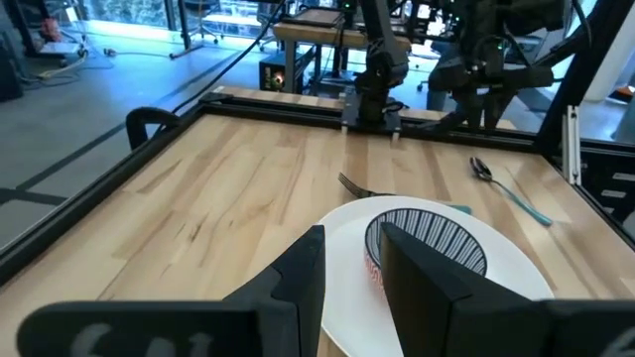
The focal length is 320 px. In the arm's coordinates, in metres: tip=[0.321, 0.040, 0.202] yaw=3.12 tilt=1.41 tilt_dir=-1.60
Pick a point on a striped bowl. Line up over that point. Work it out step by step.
Striped bowl: at (435, 229)
Spot straight below the gripper: below the picture
Offset right in the picture ≈ 0.131 m
Offset up in the picture ≈ 0.207 m
Picture right, in the arm's axes = (cos(yaw), sin(yaw)) = (cos(3.12), sin(3.12)) = (-1.000, 0.022)
Picture up, in the arm's axes = (-sin(yaw), cos(yaw)) = (-0.022, -1.000)
Move = offset right · picture right + offset up · picture up = 0.131 · (-1.000, 0.022) + 0.207 · (-0.022, -1.000) = (-0.136, -0.204) m
Target = tip + move = (0.321, 0.040) + (-0.136, -0.204) = (0.185, -0.164) m
Distance to move = √((-0.136)² + (-0.204)²) = 0.245 m
Lined up before moving (within 0.02 m)? 0.245 ≥ 0.02, so no
